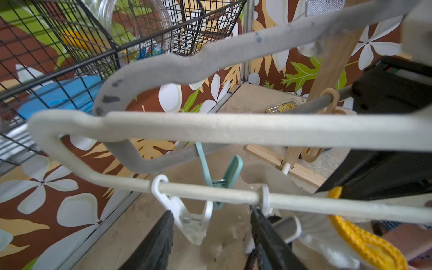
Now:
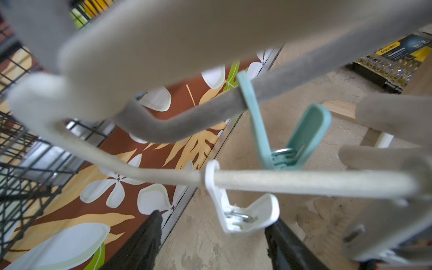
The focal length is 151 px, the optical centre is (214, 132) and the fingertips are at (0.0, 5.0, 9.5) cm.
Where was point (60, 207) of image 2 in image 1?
out of view
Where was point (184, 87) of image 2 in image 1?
[140, 106]
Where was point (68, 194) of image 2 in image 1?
out of view
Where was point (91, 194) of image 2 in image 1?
[3, 195]
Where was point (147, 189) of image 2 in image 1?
[74, 197]
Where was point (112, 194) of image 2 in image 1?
[29, 198]
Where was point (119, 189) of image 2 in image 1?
[40, 193]
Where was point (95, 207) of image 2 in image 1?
[3, 210]
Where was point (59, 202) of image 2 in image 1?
out of view
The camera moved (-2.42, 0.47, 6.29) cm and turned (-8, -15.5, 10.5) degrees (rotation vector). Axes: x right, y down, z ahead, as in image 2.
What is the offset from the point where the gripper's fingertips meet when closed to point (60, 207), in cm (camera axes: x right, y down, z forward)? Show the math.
In image 1: out of view, so can't triangulate
Estimated depth ≈ 20.8 cm
Right of the camera ≈ -21.2 cm
Down from the camera ≈ 9.7 cm
Offset = (right, down, depth) − fingertips = (-21.2, 9.7, 20.8) − (0.0, 5.0, 9.5) = (-21.2, 4.7, 11.3) cm
Between the fingers? no
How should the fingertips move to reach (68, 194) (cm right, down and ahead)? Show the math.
In image 1: out of view, so can't triangulate
Estimated depth ≈ 21.1 cm
Right of the camera ≈ -20.4 cm
Down from the camera ≈ 8.2 cm
Offset = (right, down, depth) − fingertips = (-20.4, 8.2, 21.1) − (0.0, 5.0, 9.5) = (-20.4, 3.2, 11.6) cm
Between the fingers? no
